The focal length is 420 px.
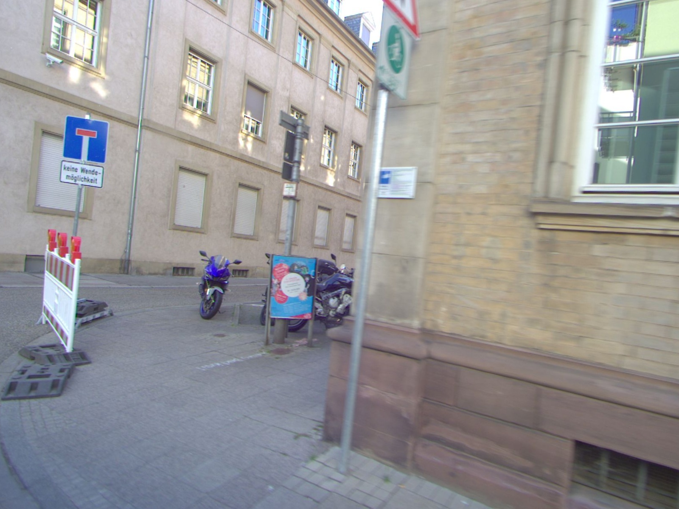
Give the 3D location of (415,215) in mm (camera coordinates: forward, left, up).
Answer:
(2874, -520, 255)

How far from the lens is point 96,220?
13.2 meters

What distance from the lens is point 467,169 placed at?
279cm

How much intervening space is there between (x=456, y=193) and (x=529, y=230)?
1.76ft

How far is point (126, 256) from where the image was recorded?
555 inches

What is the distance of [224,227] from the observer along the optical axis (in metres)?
17.2

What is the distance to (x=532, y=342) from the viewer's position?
8.21 feet

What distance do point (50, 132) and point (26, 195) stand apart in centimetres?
185

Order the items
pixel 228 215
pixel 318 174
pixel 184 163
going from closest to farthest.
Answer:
pixel 184 163 → pixel 228 215 → pixel 318 174

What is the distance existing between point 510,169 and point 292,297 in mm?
3973

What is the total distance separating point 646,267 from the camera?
7.33 ft

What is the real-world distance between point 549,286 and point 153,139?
573 inches

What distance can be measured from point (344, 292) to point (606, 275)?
16.2 feet

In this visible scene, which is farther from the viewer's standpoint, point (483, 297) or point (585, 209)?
point (483, 297)

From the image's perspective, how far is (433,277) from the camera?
9.45 ft

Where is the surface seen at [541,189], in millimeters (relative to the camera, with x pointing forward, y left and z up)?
(2531, -1226, 381)

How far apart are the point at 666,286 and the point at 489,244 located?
37.1 inches

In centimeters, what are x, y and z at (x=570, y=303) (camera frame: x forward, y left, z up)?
(242, -135, -28)

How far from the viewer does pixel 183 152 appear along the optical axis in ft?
50.2

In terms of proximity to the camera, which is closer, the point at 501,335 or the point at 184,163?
the point at 501,335

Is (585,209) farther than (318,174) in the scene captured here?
No

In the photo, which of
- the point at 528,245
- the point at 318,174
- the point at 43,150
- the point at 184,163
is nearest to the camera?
the point at 528,245

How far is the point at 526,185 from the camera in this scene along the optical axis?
2571 mm
